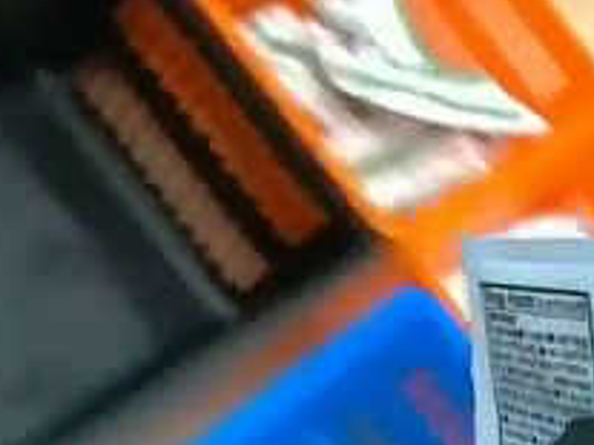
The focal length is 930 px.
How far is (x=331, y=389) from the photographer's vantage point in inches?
8.95

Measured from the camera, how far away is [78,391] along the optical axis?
239 millimetres

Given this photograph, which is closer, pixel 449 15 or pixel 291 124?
pixel 291 124

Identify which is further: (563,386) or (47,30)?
(47,30)

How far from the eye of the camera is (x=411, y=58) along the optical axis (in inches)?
14.05

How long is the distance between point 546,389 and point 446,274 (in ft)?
0.47

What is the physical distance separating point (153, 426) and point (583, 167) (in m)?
0.20

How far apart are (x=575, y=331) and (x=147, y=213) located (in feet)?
0.60

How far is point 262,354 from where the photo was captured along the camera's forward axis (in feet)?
0.86

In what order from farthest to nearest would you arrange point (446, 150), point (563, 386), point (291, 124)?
point (446, 150) → point (291, 124) → point (563, 386)

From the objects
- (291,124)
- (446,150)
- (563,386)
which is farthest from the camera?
(446,150)

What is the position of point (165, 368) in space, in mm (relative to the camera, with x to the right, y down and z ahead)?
(-33, 38, 251)

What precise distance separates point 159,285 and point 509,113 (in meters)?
0.15

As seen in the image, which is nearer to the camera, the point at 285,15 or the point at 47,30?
the point at 47,30

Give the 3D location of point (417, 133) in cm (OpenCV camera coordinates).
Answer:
(4.4, -3.2, 33.4)

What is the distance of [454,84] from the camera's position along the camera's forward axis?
34.9 cm

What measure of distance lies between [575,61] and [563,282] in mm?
255

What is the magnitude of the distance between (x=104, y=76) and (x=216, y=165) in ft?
0.13

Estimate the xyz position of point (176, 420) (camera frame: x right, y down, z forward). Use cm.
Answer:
(-3.0, 5.1, 24.5)

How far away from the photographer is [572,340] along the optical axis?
0.11 m

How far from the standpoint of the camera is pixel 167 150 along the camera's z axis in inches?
10.66

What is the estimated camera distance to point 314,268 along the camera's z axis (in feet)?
0.82

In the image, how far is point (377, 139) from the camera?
32.8 centimetres
